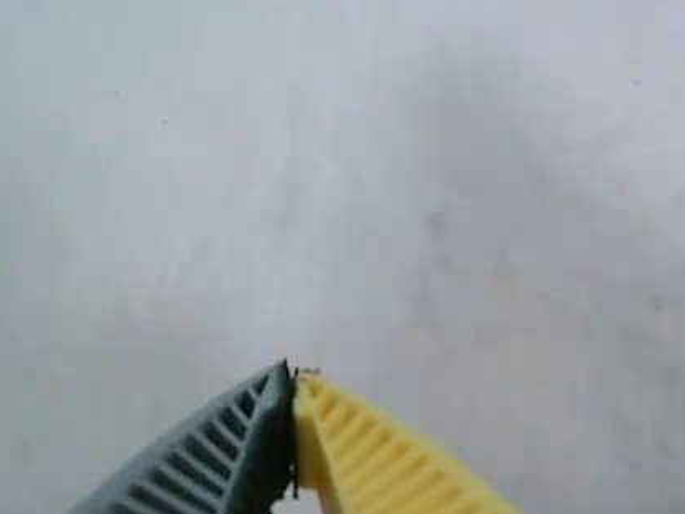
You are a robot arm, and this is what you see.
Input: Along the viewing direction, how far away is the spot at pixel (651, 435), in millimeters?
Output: 187 millimeters
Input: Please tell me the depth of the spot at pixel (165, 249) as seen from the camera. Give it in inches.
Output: 8.3 inches
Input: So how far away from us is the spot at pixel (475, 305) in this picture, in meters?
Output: 0.200 meters
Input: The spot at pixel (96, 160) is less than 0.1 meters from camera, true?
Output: no
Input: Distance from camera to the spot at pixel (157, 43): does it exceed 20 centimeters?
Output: yes
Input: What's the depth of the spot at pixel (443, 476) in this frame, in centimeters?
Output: 10.1 centimeters
